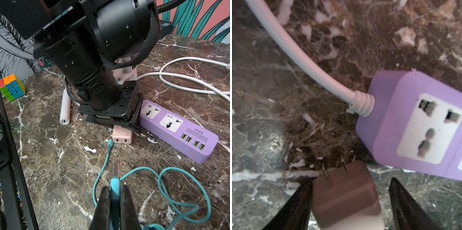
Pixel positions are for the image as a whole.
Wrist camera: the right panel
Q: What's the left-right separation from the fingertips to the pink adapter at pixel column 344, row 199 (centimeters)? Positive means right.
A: -0.3
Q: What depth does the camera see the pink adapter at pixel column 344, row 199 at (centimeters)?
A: 7.6
